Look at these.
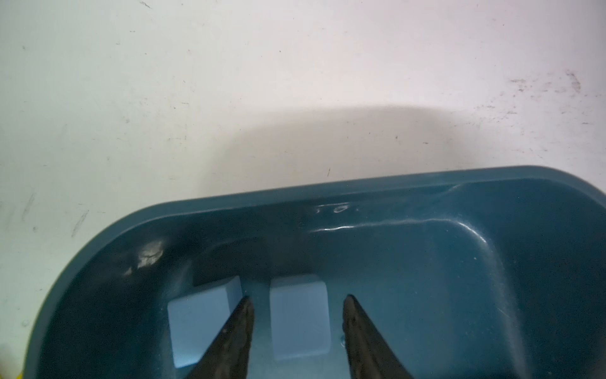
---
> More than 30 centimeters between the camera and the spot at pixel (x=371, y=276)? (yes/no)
no
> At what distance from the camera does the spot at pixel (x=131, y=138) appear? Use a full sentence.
The camera is separated from the spot at pixel (x=131, y=138) by 15.5 centimeters.
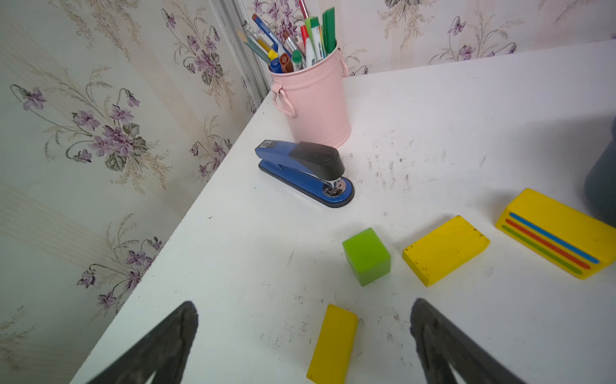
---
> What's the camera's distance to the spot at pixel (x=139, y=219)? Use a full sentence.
The spot at pixel (x=139, y=219) is at a depth of 32.0 centimeters.
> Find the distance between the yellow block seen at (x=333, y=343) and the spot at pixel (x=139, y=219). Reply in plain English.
Straight-line distance, the yellow block seen at (x=333, y=343) to the spot at pixel (x=139, y=219): 31.7 centimeters.
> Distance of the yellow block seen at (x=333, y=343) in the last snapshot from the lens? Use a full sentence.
Looking through the camera, the yellow block seen at (x=333, y=343) in the last snapshot is about 16.2 centimeters away.
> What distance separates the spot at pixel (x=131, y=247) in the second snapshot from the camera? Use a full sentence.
The range from the camera to the spot at pixel (x=131, y=247) in the second snapshot is 31.4 centimeters.
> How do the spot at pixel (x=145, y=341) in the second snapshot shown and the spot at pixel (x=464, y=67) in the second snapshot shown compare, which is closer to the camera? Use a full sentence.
In the depth comparison of the spot at pixel (x=145, y=341) in the second snapshot shown and the spot at pixel (x=464, y=67) in the second snapshot shown, the closer one is the spot at pixel (x=145, y=341) in the second snapshot shown.
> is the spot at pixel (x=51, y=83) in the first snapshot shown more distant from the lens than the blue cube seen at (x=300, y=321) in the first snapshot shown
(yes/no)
yes
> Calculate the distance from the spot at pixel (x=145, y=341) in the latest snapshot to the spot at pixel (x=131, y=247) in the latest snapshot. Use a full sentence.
Measured point to point, the spot at pixel (x=145, y=341) in the latest snapshot and the spot at pixel (x=131, y=247) in the latest snapshot are 31.6 centimeters apart.
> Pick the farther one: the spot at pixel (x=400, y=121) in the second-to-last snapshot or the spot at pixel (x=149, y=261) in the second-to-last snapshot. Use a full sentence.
Ranking the spot at pixel (x=400, y=121) in the second-to-last snapshot and the spot at pixel (x=149, y=261) in the second-to-last snapshot by depth, the farther comes out as the spot at pixel (x=400, y=121) in the second-to-last snapshot.
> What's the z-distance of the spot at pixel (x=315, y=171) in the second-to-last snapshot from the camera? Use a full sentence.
Looking through the camera, the spot at pixel (x=315, y=171) in the second-to-last snapshot is about 15.3 centimeters away.
